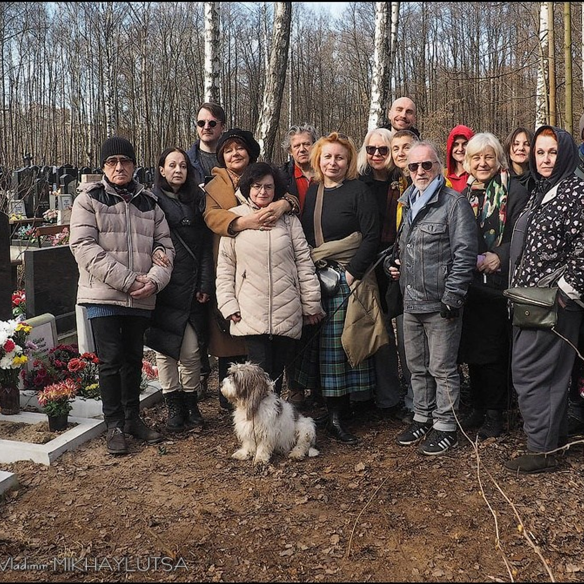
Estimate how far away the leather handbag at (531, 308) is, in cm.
305.0
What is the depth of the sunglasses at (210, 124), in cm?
408.0
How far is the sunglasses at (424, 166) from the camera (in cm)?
333.1
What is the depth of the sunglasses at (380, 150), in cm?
382.0
